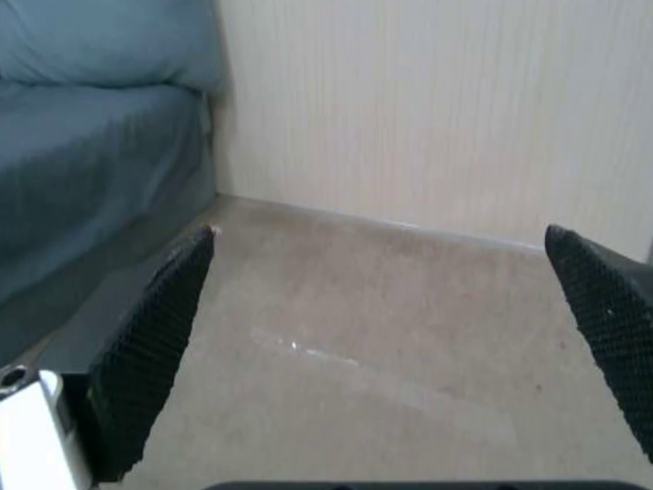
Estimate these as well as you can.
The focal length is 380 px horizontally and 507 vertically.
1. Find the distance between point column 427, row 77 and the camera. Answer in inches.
35.1 inches
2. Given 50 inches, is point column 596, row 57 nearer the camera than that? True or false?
true
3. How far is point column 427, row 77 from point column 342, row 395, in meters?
0.587 meters
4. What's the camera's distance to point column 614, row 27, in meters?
0.719 meters
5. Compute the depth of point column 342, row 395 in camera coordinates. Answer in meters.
0.661 meters
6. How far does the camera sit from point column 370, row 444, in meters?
0.591 meters
